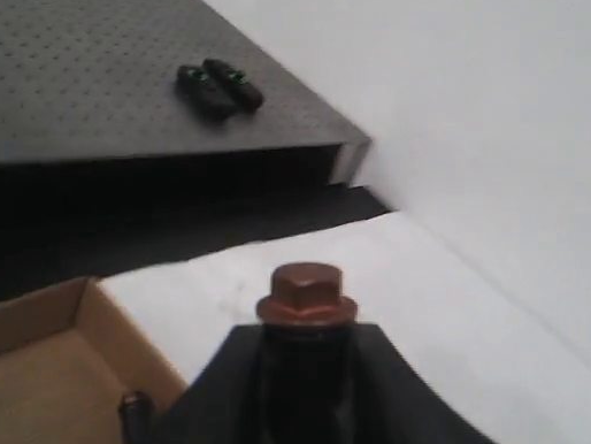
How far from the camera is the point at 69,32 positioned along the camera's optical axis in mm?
823

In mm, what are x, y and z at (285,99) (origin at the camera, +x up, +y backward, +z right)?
(197, -907, -16)

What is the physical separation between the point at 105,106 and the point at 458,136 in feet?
1.432

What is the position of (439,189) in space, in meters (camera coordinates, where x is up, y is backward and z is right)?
(0.044, -0.754, 0.192)

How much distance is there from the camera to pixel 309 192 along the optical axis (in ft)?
2.738

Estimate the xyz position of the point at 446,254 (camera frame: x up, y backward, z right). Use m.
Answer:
(-0.045, -0.778, 0.207)

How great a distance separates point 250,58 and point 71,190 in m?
0.552

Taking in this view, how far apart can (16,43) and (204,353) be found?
1.634 ft

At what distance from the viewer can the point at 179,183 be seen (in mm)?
647

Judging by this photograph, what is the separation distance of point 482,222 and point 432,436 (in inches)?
26.57

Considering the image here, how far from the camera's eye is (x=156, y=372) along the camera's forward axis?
439 millimetres

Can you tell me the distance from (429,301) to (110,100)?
459 millimetres

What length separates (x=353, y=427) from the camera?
108 millimetres

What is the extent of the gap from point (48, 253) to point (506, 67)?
0.540 meters

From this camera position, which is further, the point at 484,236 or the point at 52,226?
the point at 484,236

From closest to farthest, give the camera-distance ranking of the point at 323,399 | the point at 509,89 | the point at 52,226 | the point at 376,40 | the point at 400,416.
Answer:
1. the point at 400,416
2. the point at 323,399
3. the point at 52,226
4. the point at 509,89
5. the point at 376,40

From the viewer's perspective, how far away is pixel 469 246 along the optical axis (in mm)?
731

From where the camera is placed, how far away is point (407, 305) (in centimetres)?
67.9

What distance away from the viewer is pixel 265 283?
61.3 cm

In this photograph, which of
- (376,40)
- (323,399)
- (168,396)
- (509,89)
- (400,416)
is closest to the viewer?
(400,416)

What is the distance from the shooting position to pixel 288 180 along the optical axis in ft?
2.539

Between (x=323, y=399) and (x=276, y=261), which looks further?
(x=276, y=261)

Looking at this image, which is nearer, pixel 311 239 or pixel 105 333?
pixel 105 333
